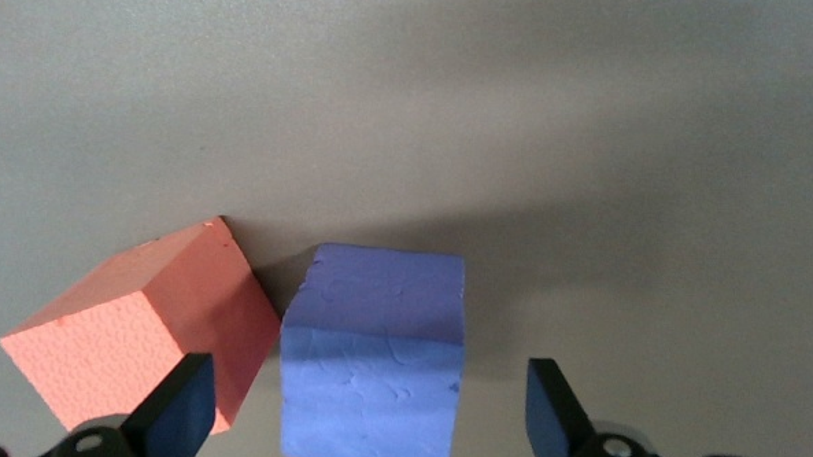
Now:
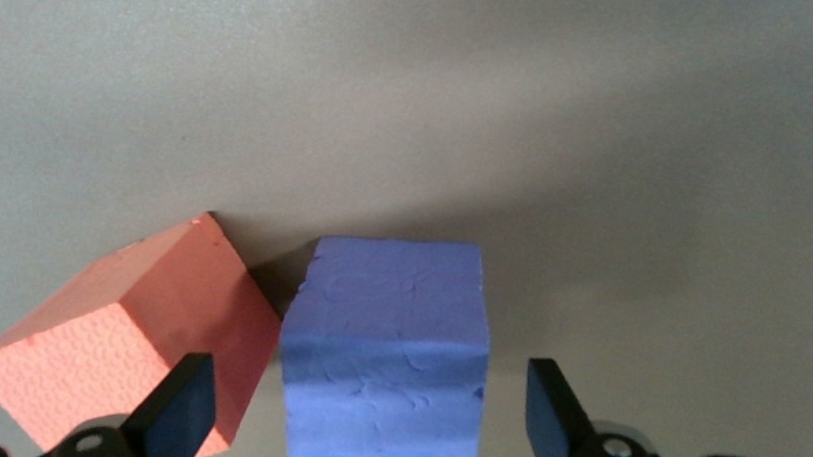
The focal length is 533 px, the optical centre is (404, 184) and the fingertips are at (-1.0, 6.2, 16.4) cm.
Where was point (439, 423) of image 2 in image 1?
[418, 414]
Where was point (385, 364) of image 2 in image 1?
[373, 358]
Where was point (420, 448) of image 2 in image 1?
[400, 436]
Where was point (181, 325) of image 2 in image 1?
[194, 316]
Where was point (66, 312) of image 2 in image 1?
[92, 298]
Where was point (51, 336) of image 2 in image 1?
[79, 319]
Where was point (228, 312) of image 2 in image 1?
[234, 306]
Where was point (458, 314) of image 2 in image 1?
[440, 317]
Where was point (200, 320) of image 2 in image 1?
[211, 312]
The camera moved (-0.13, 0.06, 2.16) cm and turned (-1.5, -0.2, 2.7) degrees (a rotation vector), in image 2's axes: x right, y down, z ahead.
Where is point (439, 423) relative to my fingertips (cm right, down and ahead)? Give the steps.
Match in image 1: (418, 414)
Lens distortion: small
Without the rotation = (418, 414) rotated by (1.5, 0.2, -2.7) degrees = (430, 397)
Shift in y = 397 - 423 = -26 px
Pixels from centre = 397 - 184 = 213 px
Depth = (focal length × move down - pixels from centre × move ahead) / shift = (533 × 0.06 - 213 × 2.16) / (-26) = (31.98 - 460.08) / (-26) = -428.1 / (-26) = 16.5 cm
Right of the camera = (x - centre x) × depth / focal length = (439 - 404) × 16.5 / 533 = 1.1 cm
Down from the camera = (y - centre y) × depth / focal length = (423 - 184) × 16.5 / 533 = 7.4 cm
Offset = (right, down, depth) - fingertips = (1.1, 7.4, 16.5) - (-1.0, 6.2, 16.4) = (2.1, 1.2, 0.1) cm
Is that point where the fingertips would close? maybe
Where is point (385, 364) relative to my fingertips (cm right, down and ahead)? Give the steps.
Match in image 1: (373, 358)
Lens distortion: small
Without the rotation = (373, 358) rotated by (1.5, 0.2, -2.7) degrees = (383, 344)
Shift in y = 344 - 364 = -20 px
Pixels from centre = 344 - 184 = 160 px
Depth = (focal length × move down - pixels from centre × move ahead) / shift = (533 × 0.06 - 160 × 2.16) / (-20) = (31.98 - 345.6) / (-20) = -313.62 / (-20) = 15.7 cm
Right of the camera = (x - centre x) × depth / focal length = (385 - 404) × 15.7 / 533 = -0.6 cm
Down from the camera = (y - centre y) × depth / focal length = (364 - 184) × 15.7 / 533 = 5.3 cm
Offset = (right, down, depth) - fingertips = (-0.6, 5.3, 15.7) - (-1.0, 6.2, 16.4) = (0.4, -0.9, -0.7) cm
Is that point where the fingertips would close? yes
